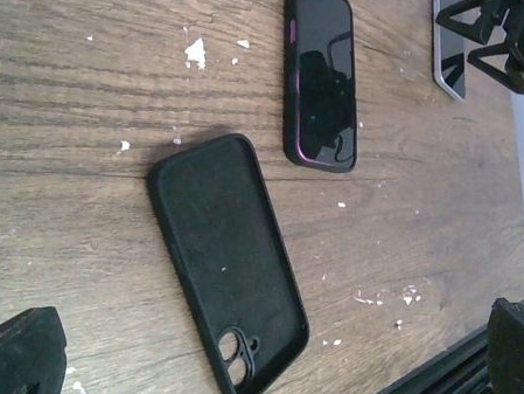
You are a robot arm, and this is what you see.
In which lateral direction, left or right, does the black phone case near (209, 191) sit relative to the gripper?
My answer: left.

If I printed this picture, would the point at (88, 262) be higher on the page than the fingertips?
Yes.

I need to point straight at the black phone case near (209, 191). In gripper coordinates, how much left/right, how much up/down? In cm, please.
You'd move 4 cm to the left and 6 cm down.

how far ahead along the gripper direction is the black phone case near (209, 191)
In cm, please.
17 cm.

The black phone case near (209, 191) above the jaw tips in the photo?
Yes.

